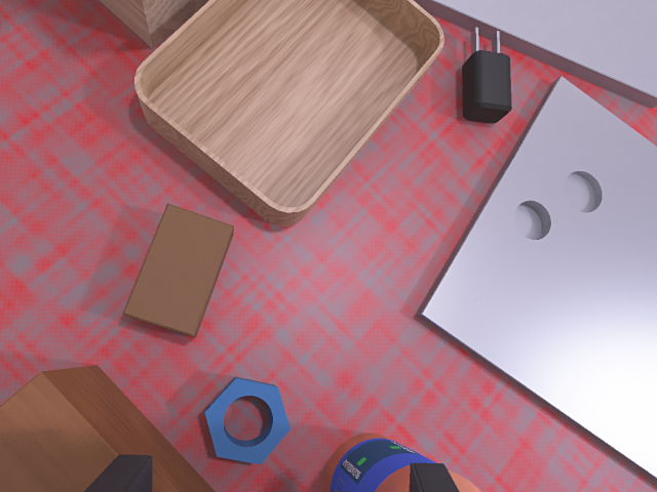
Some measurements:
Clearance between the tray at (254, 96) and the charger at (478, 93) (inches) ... 0.8 inches
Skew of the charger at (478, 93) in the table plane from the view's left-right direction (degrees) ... 88°
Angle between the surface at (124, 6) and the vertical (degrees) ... 0°
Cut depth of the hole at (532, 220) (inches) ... 0.3 inches
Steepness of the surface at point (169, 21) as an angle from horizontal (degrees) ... 90°
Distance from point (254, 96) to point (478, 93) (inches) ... 4.6 inches
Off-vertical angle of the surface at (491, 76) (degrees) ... 90°
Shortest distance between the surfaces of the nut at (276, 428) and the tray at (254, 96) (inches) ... 2.9 inches
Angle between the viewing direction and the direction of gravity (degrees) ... 16°
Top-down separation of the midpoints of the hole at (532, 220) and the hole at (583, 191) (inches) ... 1.5 inches
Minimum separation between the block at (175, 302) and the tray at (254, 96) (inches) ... 0.6 inches
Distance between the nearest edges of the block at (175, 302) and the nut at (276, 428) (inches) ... 1.0 inches
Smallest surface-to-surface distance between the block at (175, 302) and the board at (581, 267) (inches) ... 3.9 inches
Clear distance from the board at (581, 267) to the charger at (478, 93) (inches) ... 0.6 inches
